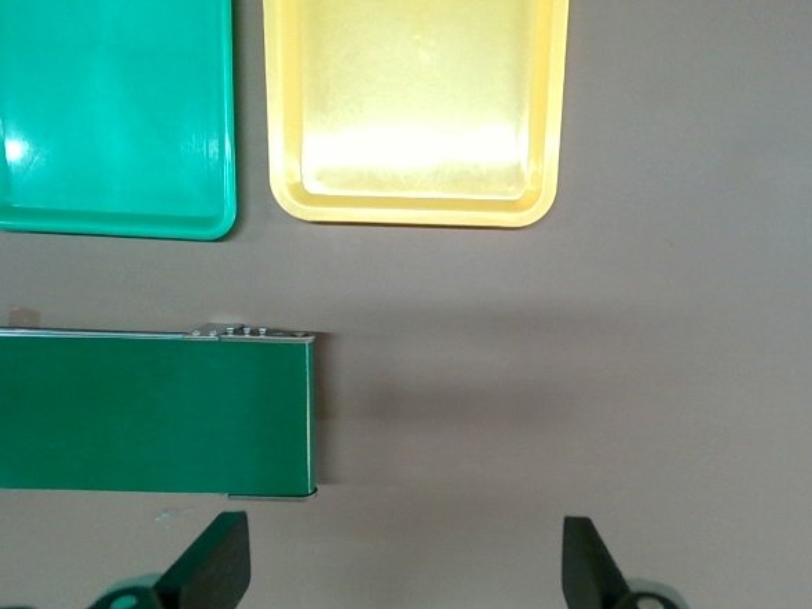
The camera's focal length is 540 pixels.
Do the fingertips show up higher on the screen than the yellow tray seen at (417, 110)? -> no
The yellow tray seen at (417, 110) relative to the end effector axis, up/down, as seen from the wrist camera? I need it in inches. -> 9.1 up
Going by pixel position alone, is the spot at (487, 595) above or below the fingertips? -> below
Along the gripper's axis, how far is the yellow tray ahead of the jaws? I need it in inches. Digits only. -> 14.5
